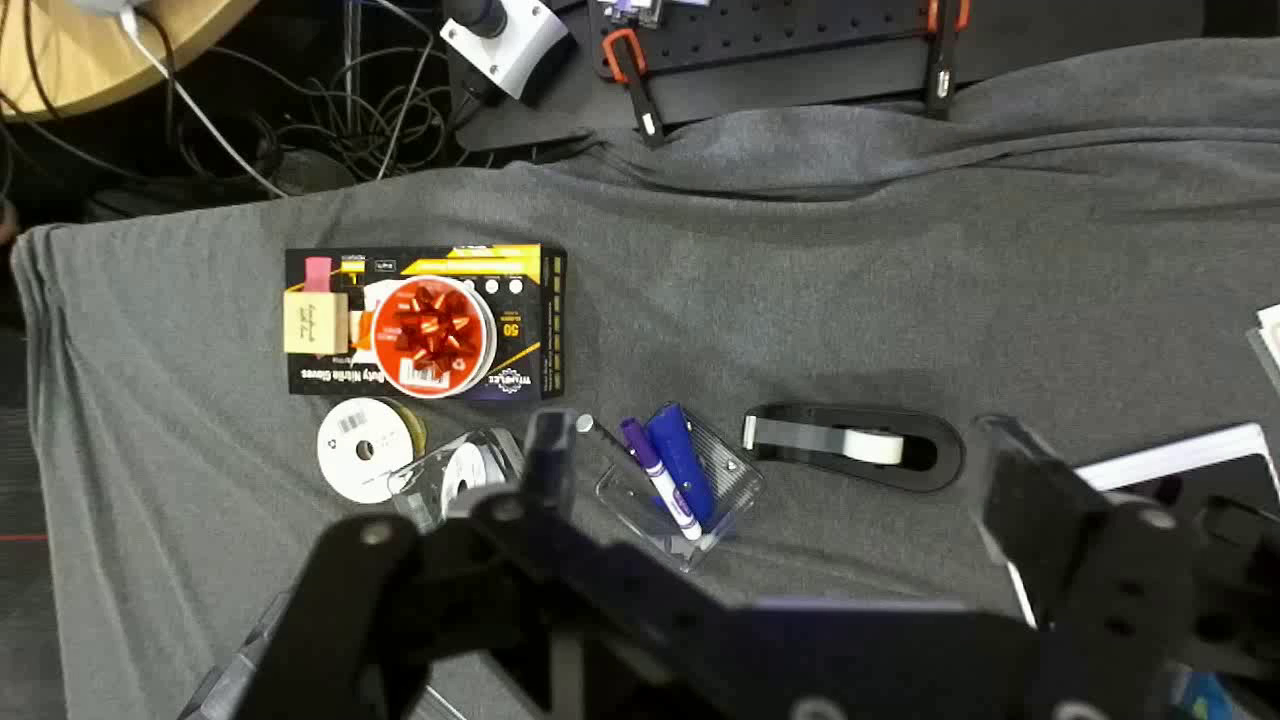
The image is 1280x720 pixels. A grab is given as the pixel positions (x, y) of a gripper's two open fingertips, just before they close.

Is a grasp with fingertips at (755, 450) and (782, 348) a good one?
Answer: No

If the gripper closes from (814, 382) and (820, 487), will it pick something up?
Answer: Yes

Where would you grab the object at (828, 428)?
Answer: [[837, 483], [849, 389]]

